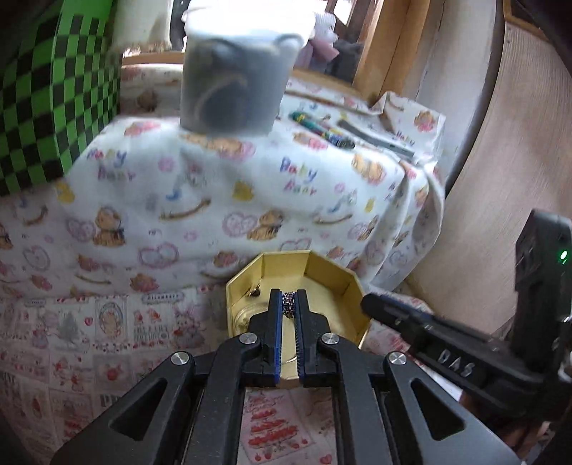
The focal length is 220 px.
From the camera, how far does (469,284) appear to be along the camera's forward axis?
229 mm

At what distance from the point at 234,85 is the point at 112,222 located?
12.7 cm

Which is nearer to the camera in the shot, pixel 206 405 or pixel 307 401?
pixel 206 405

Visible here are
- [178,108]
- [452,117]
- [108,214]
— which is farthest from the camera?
[452,117]

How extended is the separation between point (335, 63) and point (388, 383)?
1.405ft

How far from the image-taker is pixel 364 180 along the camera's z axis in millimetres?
184

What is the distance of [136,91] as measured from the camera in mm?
143

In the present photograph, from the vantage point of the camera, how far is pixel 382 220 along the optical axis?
0.25m

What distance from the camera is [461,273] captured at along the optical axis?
24.2 centimetres

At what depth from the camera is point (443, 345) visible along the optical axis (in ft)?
0.25

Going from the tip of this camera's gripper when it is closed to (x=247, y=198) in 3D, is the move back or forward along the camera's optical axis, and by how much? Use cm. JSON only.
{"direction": "forward", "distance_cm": 2.8}

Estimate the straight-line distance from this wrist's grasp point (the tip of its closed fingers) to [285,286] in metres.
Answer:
0.10

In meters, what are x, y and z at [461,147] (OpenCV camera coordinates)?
(0.258, -0.133, 0.221)

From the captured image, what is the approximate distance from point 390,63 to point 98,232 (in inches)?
17.59

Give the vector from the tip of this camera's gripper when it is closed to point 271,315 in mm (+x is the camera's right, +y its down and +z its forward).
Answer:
(-6, 0, -37)

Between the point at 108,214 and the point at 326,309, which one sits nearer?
the point at 108,214

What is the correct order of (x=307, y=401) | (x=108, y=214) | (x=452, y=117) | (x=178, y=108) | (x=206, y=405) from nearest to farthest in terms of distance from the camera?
(x=206, y=405)
(x=108, y=214)
(x=307, y=401)
(x=178, y=108)
(x=452, y=117)

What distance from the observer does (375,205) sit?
0.22m

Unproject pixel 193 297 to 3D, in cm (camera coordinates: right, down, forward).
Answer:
(-8.9, 5.8, 19.8)

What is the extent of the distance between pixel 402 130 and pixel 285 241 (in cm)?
23.9

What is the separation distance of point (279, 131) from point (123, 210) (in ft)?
0.45

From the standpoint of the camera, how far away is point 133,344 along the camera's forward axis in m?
0.14

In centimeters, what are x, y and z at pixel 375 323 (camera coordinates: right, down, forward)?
(10.8, 10.1, 23.2)

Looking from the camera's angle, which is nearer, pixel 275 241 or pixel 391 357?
pixel 391 357

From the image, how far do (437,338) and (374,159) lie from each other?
0.16m

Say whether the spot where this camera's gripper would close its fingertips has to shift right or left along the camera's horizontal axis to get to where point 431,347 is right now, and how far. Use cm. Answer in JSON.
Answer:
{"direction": "right", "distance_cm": 7.6}

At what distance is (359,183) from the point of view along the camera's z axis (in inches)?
7.25
